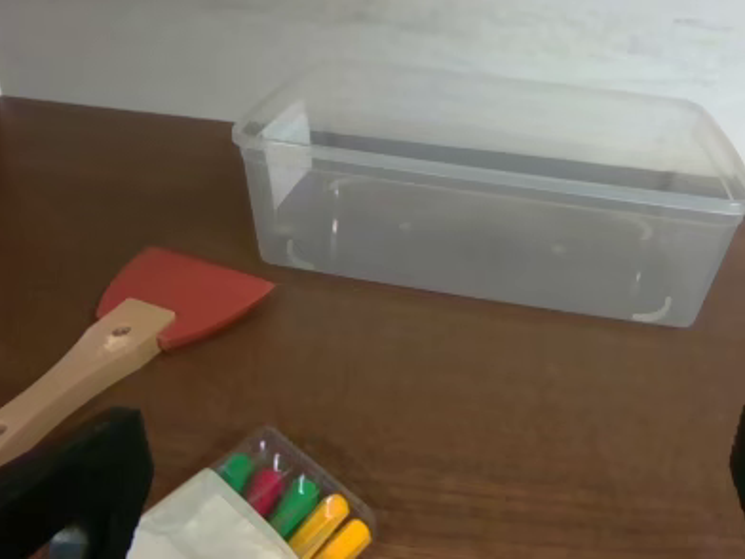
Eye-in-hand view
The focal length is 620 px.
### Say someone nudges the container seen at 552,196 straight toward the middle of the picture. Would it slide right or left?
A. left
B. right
A

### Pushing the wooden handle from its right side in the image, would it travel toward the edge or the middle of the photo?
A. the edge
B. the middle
A

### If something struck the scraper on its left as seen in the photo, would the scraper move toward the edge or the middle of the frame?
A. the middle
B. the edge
A

